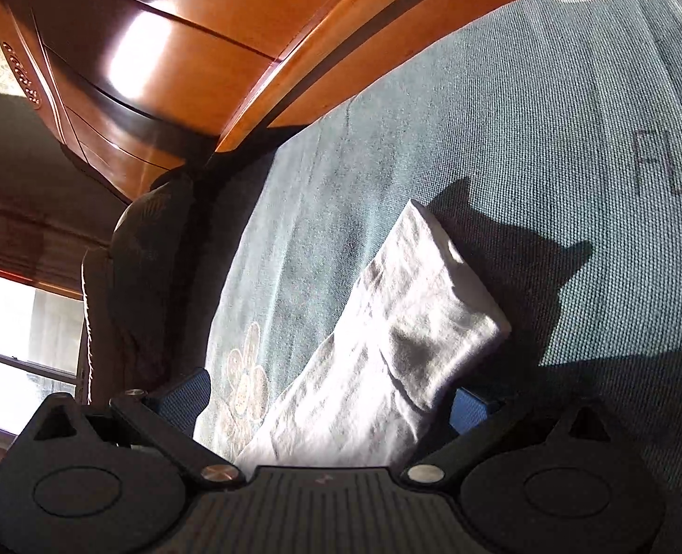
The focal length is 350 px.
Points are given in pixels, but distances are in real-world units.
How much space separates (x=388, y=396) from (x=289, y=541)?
0.099m

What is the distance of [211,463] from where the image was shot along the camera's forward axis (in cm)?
5.7

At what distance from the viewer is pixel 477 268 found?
132 millimetres

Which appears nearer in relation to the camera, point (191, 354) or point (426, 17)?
point (426, 17)

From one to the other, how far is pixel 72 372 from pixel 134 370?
1.899 m

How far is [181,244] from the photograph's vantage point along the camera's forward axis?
689mm

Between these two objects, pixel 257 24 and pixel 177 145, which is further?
pixel 177 145

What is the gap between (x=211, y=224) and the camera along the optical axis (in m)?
0.629

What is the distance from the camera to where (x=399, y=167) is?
19.0cm

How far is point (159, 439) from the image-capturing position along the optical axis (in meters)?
0.062

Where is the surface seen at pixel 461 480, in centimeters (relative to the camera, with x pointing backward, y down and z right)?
(-5.6, 3.9, 2.4)

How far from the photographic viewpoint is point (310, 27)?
22.4 centimetres

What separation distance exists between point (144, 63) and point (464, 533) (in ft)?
1.643

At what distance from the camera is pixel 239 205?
1.608 ft

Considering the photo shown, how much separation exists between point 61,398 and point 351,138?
0.794ft

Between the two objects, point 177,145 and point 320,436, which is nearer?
point 320,436

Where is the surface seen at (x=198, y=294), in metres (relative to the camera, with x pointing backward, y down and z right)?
(-0.591, 0.029, -0.256)

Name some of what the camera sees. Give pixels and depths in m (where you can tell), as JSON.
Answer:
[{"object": "sheet", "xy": [524, 134], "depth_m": 0.125}, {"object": "window", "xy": [8, 321]}]
